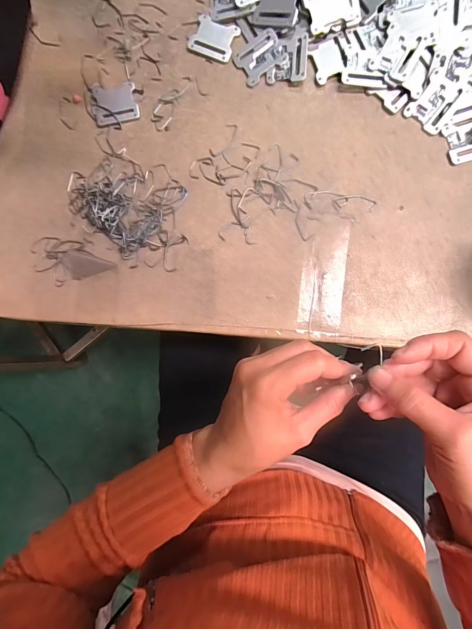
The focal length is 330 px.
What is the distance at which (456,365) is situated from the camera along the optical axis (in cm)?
20.3

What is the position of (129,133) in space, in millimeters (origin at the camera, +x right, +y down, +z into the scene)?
(-124, -211, 380)

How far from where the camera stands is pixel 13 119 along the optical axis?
384mm

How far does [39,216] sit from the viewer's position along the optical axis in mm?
377

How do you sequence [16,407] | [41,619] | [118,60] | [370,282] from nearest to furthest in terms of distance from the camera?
1. [41,619]
2. [370,282]
3. [118,60]
4. [16,407]

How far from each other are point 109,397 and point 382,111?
3.736 ft

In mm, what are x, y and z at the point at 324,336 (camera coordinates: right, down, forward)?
(94, 23, 345)

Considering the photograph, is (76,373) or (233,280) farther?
(76,373)

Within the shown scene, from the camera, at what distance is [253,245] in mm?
357

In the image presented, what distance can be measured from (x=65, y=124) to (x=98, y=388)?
952 millimetres

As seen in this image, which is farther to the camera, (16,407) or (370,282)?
(16,407)

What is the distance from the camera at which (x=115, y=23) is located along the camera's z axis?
0.390 m

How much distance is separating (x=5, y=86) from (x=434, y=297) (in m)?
0.533

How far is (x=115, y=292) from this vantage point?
14.35 inches

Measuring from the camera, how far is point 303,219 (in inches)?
13.95

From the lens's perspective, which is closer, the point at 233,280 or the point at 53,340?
the point at 233,280

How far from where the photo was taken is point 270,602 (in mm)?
218

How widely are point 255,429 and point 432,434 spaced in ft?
0.345

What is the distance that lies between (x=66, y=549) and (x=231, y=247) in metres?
0.302

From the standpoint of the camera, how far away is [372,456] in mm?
390

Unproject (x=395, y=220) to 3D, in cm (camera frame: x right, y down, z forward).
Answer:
(17.1, -10.1, 35.0)

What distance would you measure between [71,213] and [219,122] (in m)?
0.198

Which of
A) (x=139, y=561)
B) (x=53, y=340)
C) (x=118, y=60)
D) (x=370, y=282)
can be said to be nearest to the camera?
(x=139, y=561)
